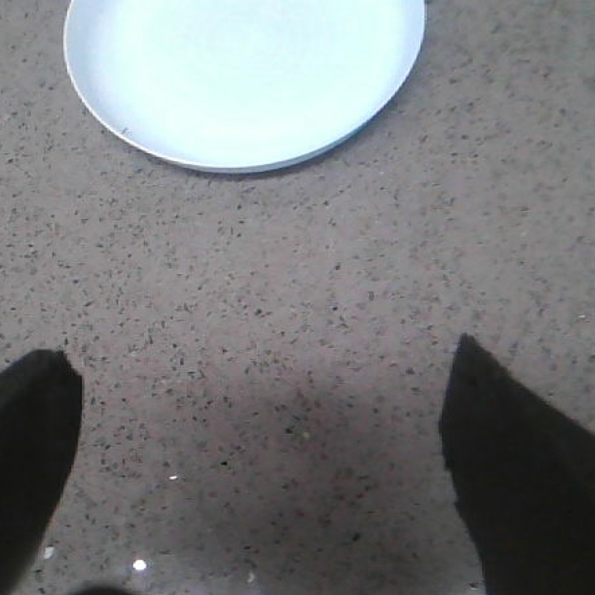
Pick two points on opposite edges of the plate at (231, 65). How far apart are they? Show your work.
Real size ≈ 17.0 cm
Opposite edges: (67, 65), (413, 65)
Size in the image = 413 - 67 = 346 px
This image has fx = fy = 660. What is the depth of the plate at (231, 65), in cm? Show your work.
Distance from the camera = focal length * real size / size in the image = 660 * 17.0 / 346 = 32.4 cm
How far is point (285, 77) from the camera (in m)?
0.340
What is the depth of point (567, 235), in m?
0.287
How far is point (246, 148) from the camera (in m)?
0.321
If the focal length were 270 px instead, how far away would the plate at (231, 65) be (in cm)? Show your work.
Distance from the camera = focal length * real size / size in the image = 270 * 17.0 / 346 = 13.3 cm
